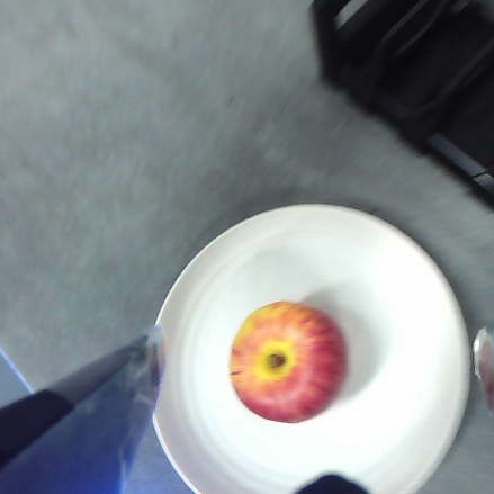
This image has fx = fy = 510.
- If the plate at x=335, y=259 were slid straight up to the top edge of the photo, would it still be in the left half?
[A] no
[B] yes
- A
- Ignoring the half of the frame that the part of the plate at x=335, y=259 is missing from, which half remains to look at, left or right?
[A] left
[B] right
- B
